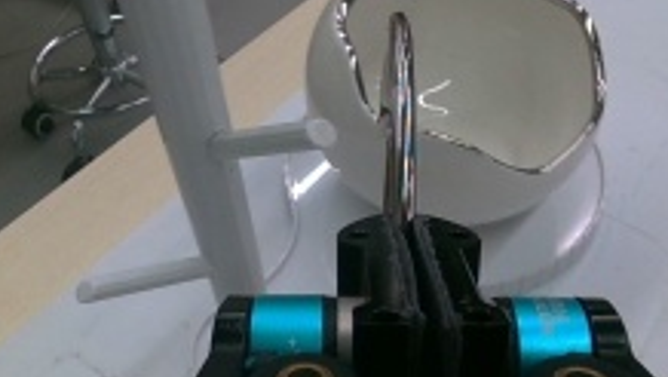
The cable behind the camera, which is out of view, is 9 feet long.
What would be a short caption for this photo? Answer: Robot gripper at work over a table
Which is the more distant of the point at (x=402, y=292) and the point at (x=7, y=10)? Answer: point at (x=7, y=10)
What's the camera depth reading for the point at (x=614, y=22) in centimetres? Digits only. Answer: 46.2
20 cm — is the egg-shaped bowl at pixel (x=470, y=84) closer than that to the camera? Answer: No
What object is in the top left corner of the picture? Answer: It is the wheeled base of a swivel chair or stool.
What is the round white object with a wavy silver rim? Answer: A bowl
Is the point at (x=75, y=44) nearer than 100 cm to the camera or not? Answer: No
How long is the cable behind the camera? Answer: The cable behind the camera is 9 feet long.
